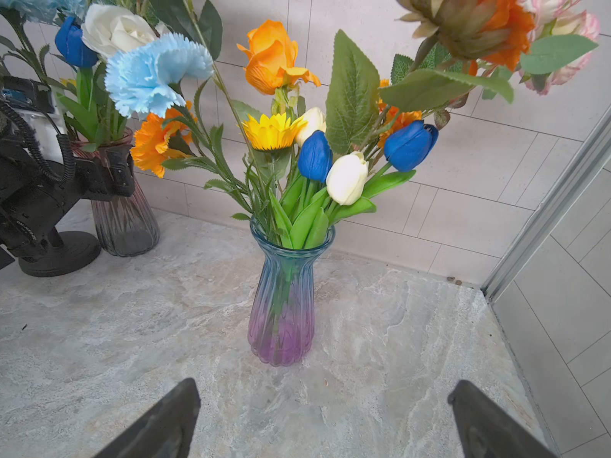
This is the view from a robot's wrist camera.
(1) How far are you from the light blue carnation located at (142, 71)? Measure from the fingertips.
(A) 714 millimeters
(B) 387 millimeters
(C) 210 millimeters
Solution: C
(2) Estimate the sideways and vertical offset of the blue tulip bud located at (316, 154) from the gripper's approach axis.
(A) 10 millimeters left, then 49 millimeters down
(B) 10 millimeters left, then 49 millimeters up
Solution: B
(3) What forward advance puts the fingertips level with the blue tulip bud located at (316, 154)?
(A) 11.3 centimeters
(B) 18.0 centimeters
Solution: B
